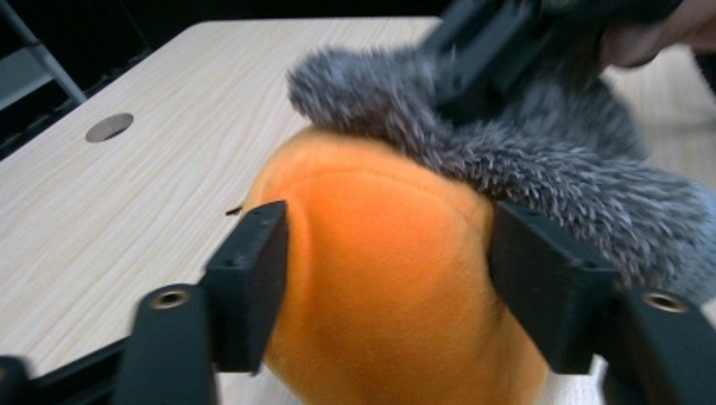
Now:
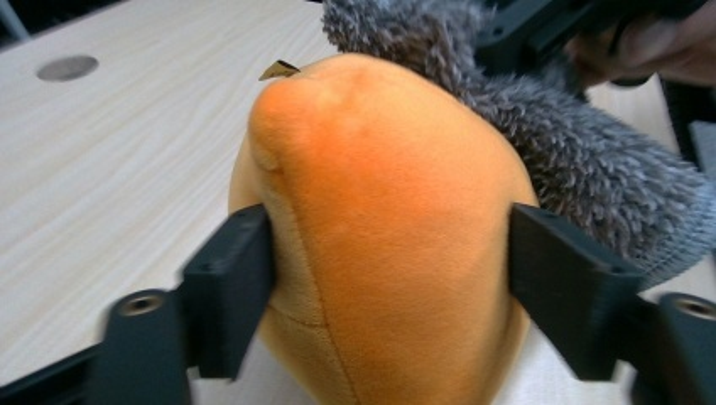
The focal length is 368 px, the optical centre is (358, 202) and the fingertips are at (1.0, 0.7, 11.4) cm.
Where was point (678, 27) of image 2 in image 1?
[662, 24]
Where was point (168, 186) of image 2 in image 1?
[202, 225]
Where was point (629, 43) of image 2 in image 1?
[611, 47]
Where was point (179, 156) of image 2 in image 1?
[210, 194]
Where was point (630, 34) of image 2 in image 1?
[610, 39]
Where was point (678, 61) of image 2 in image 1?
[687, 36]
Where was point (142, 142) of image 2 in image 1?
[177, 186]
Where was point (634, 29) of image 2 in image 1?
[612, 34]
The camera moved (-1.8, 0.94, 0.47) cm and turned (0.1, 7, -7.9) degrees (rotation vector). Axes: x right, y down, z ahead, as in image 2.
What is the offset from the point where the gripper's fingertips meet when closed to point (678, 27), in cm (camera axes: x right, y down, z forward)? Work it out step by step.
Same point in image 1: (662, 24)
Lens distortion: small
Without the rotation = (662, 24) rotated by (-0.1, -7, 7.9) degrees = (612, 77)
Disparity in x = 612 - 678 = -66 px
Pixels from centre = 612 - 358 = 254 px
Depth = (focal length * move right - pixels from centre * move ahead) / disparity = (368 * (-1.8) - 254 * 0.47) / (-66) = (-662.4 - 119.38) / (-66) = -781.78 / (-66) = 11.8 cm
Right of the camera ~ 10.4 cm
Down from the camera ~ -5.7 cm
From the fingertips = (right, down, depth) - fingertips = (10.4, -5.7, 11.8) - (1.0, 0.7, 11.4) = (9.4, -6.4, 0.4) cm
Would the fingertips close on that exact spot? no
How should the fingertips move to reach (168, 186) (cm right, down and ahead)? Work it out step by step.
Same point in image 1: (202, 225)
Lens distortion: small
Without the rotation = (202, 225) rotated by (-0.1, -7, 7.9) degrees = (144, 201)
Disparity in x = 144 - 168 = -24 px
Pixels from centre = 144 - 358 = -214 px
Depth = (focal length * move right - pixels from centre * move ahead) / disparity = (368 * (-1.8) - (-214) * 0.47) / (-24) = (-662.4 - (-100.58)) / (-24) = -561.82 / (-24) = 23.4 cm
Right of the camera = (x - centre x) * depth / focal length = (168 - 358) * 23.4 / 368 = -12.1 cm
Down from the camera = (y - centre y) * depth / focal length = (186 - 202) * 23.4 / 368 = -1.0 cm
From the fingertips = (right, down, depth) - fingertips = (-12.1, -1.0, 23.4) - (1.0, 0.7, 11.4) = (-13.1, -1.7, 12.0) cm
Would the fingertips close on that exact spot? no
